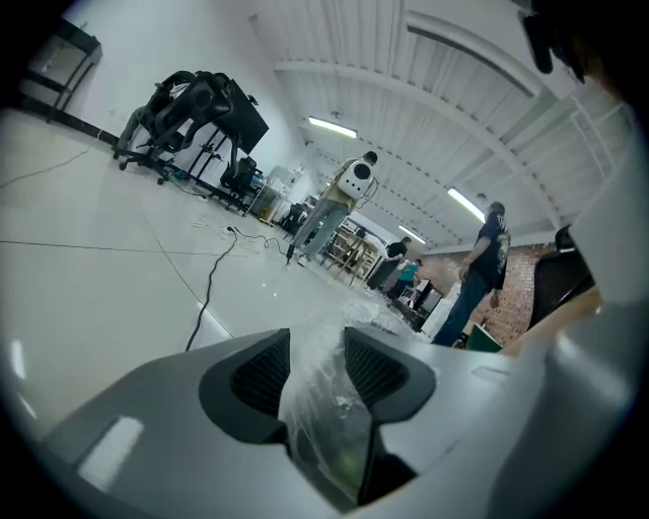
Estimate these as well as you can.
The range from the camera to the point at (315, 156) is 4.81 m.
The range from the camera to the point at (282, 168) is 3.72 m.
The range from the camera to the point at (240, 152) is 2.61 m.
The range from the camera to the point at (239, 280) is 0.63 m.
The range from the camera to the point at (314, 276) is 1.61 m.
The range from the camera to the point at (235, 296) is 0.51 m.
